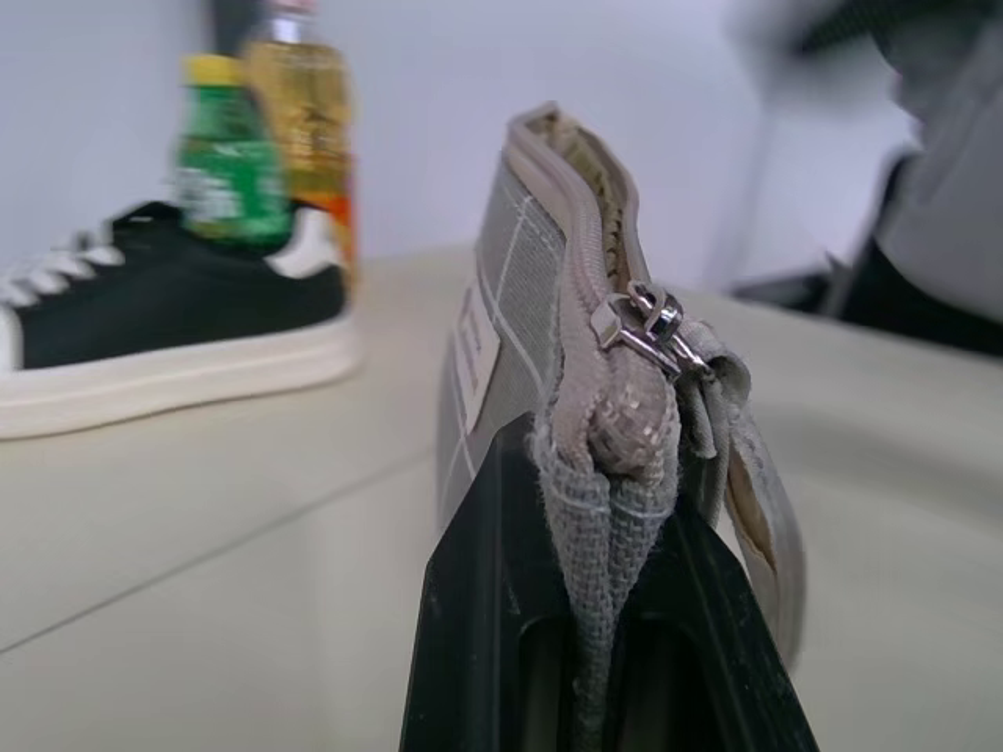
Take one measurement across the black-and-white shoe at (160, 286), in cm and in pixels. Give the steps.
Actual size: about 12.1 cm
Opposite edges: (145, 206), (183, 405)
Size in the image = sqrt((183 - 145)^2 + (405 - 206)^2) = 203 px
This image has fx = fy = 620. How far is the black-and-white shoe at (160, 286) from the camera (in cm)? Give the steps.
Distance from the camera = focal length * actual size / size in the image = 620 * 12.1 / 203 = 37.0 cm
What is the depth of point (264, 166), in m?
0.362
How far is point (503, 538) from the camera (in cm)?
6.4
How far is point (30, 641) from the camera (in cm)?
21.0
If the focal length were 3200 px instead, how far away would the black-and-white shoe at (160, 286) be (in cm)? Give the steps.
Distance from the camera = focal length * actual size / size in the image = 3200 * 12.1 / 203 = 190.7 cm
